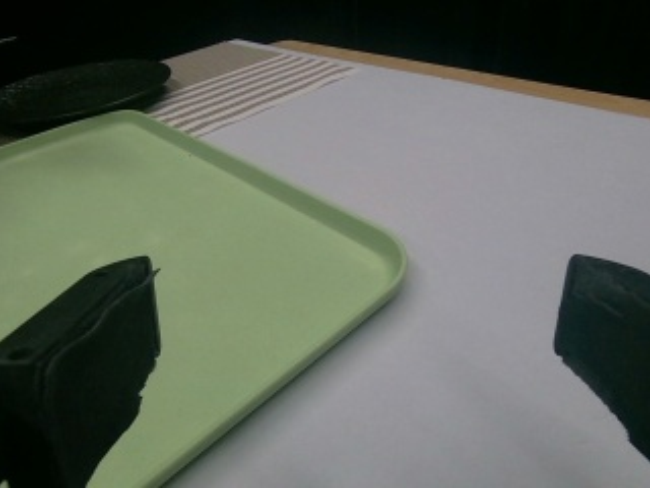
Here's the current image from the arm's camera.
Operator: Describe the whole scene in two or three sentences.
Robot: A light green tray with a raised rim lies on a pale surface, between and beyond two dark gripper fingers. Behind it are a dark, shallow dish and a striped mat or cloth. The background is almost black, with a light wooden edge running along the far side of the surface.
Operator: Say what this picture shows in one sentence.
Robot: It shows a green tray on a pale tabletop, seen from a gripper with two dark fingers, with a dark dish and a striped mat behind.
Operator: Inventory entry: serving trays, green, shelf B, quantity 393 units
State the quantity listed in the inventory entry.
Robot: 393 units
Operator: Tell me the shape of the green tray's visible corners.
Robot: The green tray's visible corners are rounded.
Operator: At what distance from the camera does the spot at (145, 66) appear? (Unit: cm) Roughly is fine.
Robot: 55
